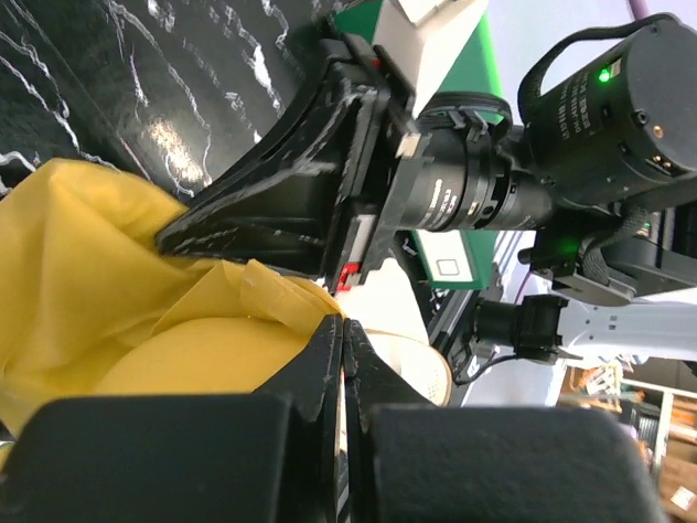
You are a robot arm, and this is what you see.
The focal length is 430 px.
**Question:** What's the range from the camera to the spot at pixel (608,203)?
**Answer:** 0.202 meters.

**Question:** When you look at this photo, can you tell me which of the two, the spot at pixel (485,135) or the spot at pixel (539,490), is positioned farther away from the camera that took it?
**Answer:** The spot at pixel (485,135).

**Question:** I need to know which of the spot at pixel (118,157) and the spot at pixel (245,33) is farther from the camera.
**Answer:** The spot at pixel (245,33).

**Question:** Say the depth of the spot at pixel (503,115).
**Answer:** 0.218 meters.

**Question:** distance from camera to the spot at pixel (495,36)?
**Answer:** 0.644 meters.

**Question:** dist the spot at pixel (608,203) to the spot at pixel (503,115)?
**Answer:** 0.067 meters.

